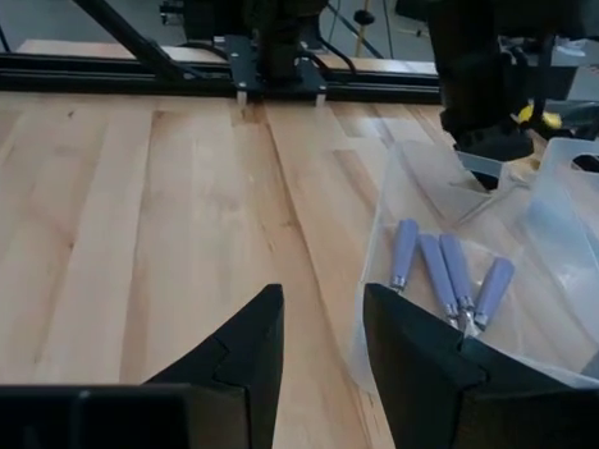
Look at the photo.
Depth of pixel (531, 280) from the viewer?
Approximately 35.6 centimetres.
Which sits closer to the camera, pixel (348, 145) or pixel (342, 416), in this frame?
Pixel (342, 416).
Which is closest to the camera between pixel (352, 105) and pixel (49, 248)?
Pixel (49, 248).
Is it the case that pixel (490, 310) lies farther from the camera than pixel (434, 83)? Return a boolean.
False
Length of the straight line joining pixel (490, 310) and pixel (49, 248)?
Approximately 33.8 centimetres.
